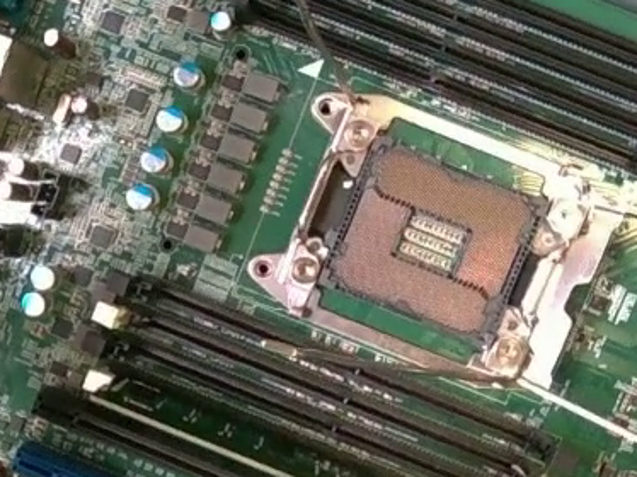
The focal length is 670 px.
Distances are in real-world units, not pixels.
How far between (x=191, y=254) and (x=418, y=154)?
0.263ft

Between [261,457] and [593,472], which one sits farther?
[593,472]

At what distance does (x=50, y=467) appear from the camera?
0.687 feet

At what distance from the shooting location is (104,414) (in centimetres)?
21.3

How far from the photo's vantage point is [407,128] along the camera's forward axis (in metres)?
0.219

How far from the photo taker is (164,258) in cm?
21.9

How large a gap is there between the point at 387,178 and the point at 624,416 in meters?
0.109

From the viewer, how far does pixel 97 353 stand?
0.199m

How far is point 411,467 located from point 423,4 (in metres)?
0.149

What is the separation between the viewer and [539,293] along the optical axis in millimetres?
213

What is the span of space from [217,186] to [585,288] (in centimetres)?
12.0

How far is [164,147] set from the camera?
0.218 meters

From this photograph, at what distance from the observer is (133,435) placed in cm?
21.0

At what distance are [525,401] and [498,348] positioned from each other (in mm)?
21

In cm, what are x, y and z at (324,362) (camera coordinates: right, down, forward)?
(0.2, 4.0, 21.5)

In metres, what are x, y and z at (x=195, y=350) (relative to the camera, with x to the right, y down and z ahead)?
(-0.041, 0.037, 0.218)

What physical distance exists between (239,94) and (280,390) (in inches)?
3.85

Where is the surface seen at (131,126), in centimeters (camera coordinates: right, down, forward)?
(-6.2, -3.7, 21.8)

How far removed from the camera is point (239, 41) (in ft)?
0.717
